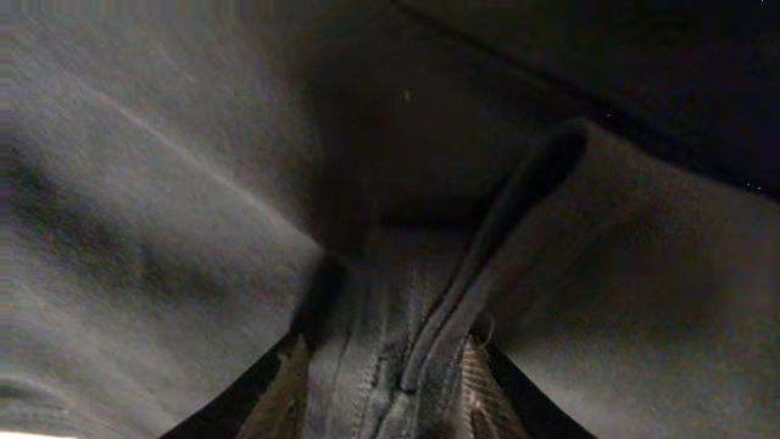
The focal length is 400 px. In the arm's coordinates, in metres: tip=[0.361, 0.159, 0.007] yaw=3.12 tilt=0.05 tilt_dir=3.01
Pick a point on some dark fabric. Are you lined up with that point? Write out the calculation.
Dark fabric: at (402, 355)
Where the gripper would land: (385, 361)
Gap right in the image ≈ 0.004 m
Gap up in the image ≈ 0.001 m
Image right, in the arm's axes = (cos(yaw), sin(yaw)) = (cos(3.12), sin(3.12)) = (-1.000, 0.022)
Image up, in the arm's axes = (-sin(yaw), cos(yaw)) = (-0.022, -1.000)
Move = gap right × image right + gap up × image up = 0.004 × (-1.000, 0.022) + 0.001 × (-0.022, -1.000) = (-0.004, -0.001) m
New position = tip + move = (0.361, 0.159) + (-0.004, -0.001) = (0.357, 0.158) m
Length of the move = √((-0.004)² + (-0.001)²) = 0.004 m
Lined up (within 0.02 m)? 0.004 < 0.02, so yes
